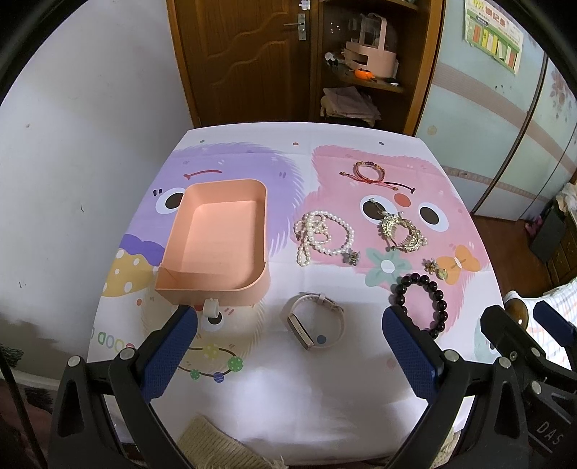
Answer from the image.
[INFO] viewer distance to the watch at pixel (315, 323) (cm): 24
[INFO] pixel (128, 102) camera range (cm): 66
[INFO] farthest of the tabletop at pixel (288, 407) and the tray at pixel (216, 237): tray
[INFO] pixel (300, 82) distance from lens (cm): 115
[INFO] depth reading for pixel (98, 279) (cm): 63
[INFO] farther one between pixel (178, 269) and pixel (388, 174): pixel (388, 174)
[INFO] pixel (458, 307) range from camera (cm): 24
